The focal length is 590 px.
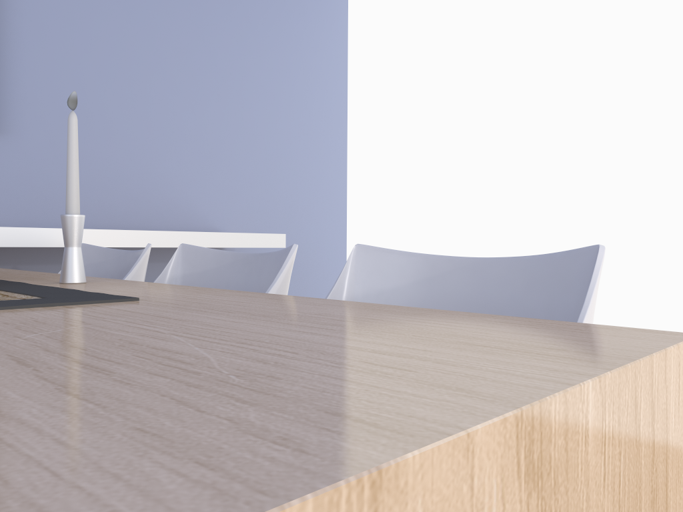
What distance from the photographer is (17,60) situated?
2.25m

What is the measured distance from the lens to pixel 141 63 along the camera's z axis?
2.61 metres

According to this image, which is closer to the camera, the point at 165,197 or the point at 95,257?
the point at 95,257

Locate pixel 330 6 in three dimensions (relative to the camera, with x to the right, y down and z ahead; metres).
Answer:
(-0.06, -1.46, 3.45)

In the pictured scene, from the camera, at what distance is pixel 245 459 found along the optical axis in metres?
0.19

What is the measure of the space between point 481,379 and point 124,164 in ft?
8.24

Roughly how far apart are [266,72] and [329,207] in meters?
0.83

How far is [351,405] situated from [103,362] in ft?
0.56

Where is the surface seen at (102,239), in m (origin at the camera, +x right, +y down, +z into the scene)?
(-0.82, -0.06, 2.03)

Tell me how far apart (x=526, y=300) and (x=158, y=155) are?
2.18 meters

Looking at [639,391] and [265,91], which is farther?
[265,91]

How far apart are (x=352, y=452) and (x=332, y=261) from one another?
3.30m

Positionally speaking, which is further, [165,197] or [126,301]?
[165,197]

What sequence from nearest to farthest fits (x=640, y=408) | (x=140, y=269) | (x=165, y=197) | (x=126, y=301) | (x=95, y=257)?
1. (x=640, y=408)
2. (x=126, y=301)
3. (x=140, y=269)
4. (x=95, y=257)
5. (x=165, y=197)

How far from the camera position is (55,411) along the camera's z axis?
248 mm

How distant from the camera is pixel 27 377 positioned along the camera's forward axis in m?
0.31

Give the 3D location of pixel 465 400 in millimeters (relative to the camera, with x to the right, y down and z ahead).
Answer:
(56, 66, 269)

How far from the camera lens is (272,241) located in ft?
8.44

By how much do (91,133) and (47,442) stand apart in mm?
2503

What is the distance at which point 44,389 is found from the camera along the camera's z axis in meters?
0.28

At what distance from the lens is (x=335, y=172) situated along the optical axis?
11.5ft

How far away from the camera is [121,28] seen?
100 inches

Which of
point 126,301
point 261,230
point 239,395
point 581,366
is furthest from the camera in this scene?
point 261,230
